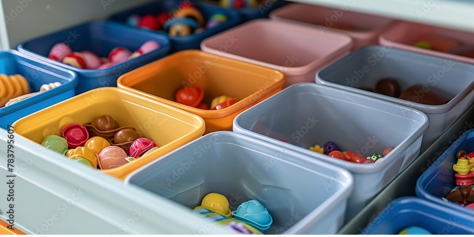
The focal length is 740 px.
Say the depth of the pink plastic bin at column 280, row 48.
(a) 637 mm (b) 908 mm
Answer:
(b)
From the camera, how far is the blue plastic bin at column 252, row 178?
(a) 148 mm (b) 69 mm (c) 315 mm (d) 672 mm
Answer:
(d)
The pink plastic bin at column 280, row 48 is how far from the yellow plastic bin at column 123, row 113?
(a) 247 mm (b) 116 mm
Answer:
(a)
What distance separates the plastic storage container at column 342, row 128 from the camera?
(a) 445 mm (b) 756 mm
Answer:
(b)
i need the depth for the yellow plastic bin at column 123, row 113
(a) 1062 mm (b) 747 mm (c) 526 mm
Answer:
(b)
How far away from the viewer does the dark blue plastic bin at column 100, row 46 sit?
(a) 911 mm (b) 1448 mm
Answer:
(a)
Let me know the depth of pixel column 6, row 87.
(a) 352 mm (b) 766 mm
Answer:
(b)
